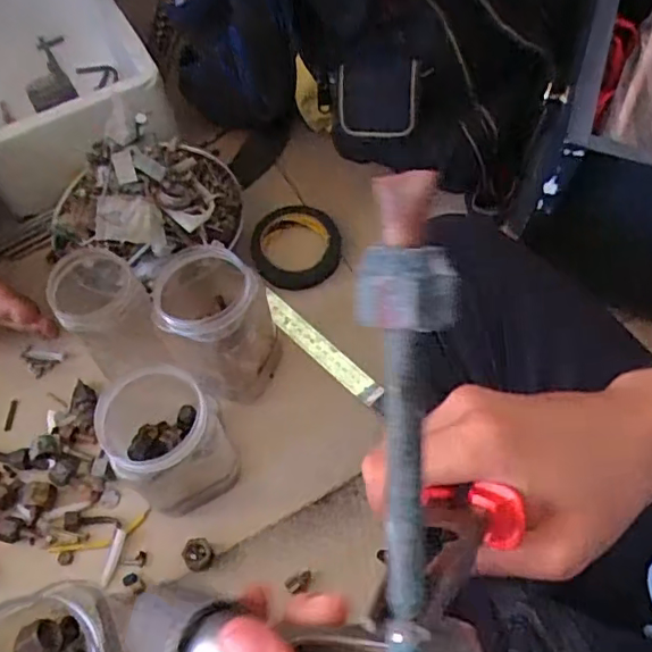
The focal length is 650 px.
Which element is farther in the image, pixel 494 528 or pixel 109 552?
pixel 109 552

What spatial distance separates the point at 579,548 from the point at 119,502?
0.51 metres

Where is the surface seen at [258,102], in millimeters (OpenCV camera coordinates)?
(-86, -283, 820)

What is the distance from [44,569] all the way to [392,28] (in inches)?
25.34

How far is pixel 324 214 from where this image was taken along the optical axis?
782 mm

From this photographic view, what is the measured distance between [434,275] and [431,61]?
2.063 feet

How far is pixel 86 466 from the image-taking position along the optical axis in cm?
66.8

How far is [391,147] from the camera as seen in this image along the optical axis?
2.602 feet

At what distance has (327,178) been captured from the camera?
82.8cm

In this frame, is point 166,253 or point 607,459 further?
point 166,253

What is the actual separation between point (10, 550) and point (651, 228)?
0.67m

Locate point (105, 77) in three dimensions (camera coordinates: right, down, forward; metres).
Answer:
(-0.322, -0.361, 0.941)

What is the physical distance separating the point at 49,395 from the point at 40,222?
0.24 metres

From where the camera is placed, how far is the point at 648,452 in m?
0.27

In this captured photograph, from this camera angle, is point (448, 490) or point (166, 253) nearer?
point (448, 490)

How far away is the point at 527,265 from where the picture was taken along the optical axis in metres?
0.54

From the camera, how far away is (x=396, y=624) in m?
0.16

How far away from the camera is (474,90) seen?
0.75 m

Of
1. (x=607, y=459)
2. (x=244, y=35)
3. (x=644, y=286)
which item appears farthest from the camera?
(x=244, y=35)

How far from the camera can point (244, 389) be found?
2.193 feet

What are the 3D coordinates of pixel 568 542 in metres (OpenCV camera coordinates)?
(0.092, 0.082, 0.244)

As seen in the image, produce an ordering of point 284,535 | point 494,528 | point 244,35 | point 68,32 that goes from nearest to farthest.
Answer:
point 494,528
point 284,535
point 244,35
point 68,32

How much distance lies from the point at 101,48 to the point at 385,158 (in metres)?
0.46
